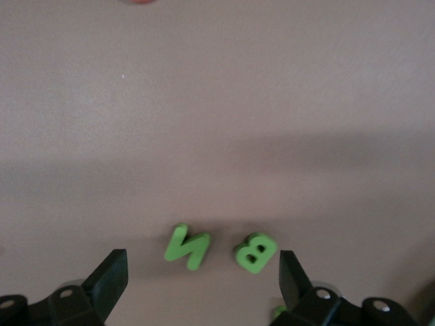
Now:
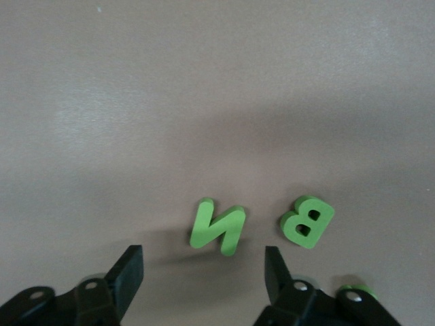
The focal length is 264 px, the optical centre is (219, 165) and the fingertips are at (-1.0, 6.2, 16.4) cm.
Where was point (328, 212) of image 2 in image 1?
[272, 248]
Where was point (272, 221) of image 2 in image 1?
[229, 249]
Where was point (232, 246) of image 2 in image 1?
[196, 263]
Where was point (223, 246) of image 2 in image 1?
[189, 263]
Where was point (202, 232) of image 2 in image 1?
[175, 249]
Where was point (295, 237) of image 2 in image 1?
[244, 263]
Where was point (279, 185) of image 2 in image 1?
[238, 221]
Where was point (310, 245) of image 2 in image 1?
[255, 271]
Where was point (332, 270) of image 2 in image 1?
[270, 293]
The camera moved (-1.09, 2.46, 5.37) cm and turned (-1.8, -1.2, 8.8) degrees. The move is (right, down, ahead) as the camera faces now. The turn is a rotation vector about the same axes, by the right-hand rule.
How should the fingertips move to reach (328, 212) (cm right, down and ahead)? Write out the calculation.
Same point in image 1: (272, 248)
Lens distortion: small
Corrected for the turn = (272, 248) rotated by (1.8, 1.2, -8.8) degrees = (289, 230)
Shift in x = 289 - 328 = -39 px
Pixels from centre = 289 - 219 = 70 px
Depth = (focal length · move right - pixels from centre · move ahead) / shift = (264 · (-1.09) - 70 · 5.37) / (-39) = (-287.76 - 375.9) / (-39) = -663.66 / (-39) = 17.0 cm
Right of the camera = (x - centre x) · depth / focal length = (328 - 219) · 17.0 / 264 = 7.0 cm
Down from the camera = (y - centre y) · depth / focal length = (212 - 165) · 17.0 / 264 = 3.0 cm
Offset = (right, down, depth) - fingertips = (7.0, 3.0, 17.0) - (-1.0, 6.2, 16.4) = (8.0, -3.2, 0.6) cm
Between the fingers? no
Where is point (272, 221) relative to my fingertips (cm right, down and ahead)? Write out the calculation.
Same point in image 1: (229, 249)
Lens distortion: small
Corrected for the turn = (229, 249) rotated by (1.8, 1.2, -8.8) degrees = (246, 237)
Shift in x = 246 - 272 = -26 px
Pixels from centre = 246 - 219 = 27 px
Depth = (focal length · move right - pixels from centre · move ahead) / shift = (264 · (-1.09) - 27 · 5.37) / (-26) = (-287.76 - 144.99) / (-26) = -432.75 / (-26) = 16.6 cm
Right of the camera = (x - centre x) · depth / focal length = (272 - 219) · 16.6 / 264 = 3.3 cm
Down from the camera = (y - centre y) · depth / focal length = (221 - 165) · 16.6 / 264 = 3.5 cm
Offset = (right, down, depth) - fingertips = (3.3, 3.5, 16.6) - (-1.0, 6.2, 16.4) = (4.3, -2.7, 0.2) cm
Between the fingers? no
